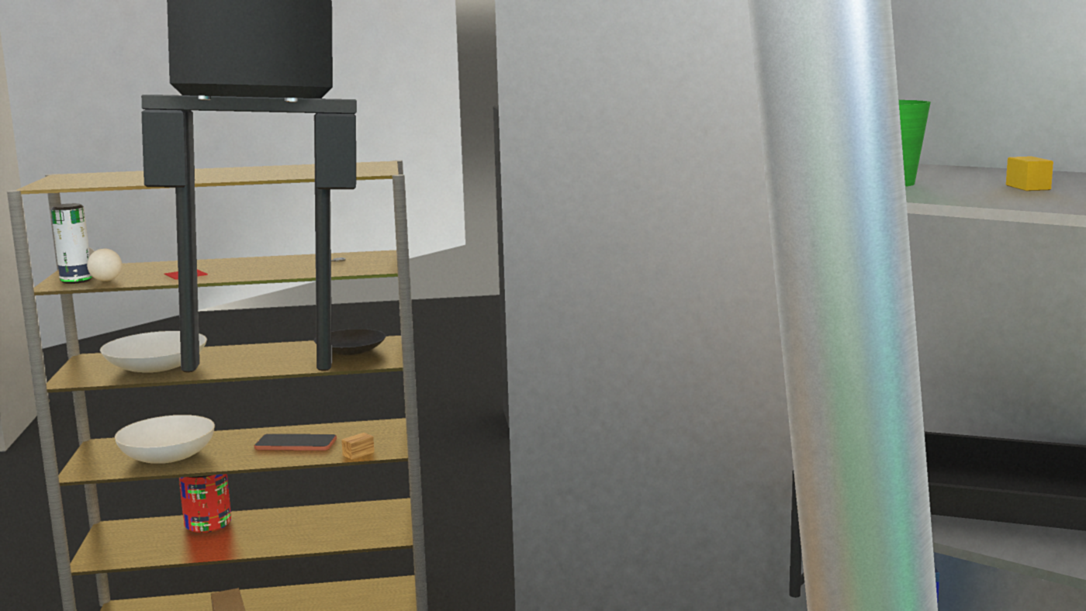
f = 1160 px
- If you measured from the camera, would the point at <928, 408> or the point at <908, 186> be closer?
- the point at <908, 186>
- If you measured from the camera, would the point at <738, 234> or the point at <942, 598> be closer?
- the point at <738, 234>
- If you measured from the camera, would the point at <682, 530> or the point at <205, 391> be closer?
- the point at <682, 530>
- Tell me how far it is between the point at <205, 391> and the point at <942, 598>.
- around 2.79 m
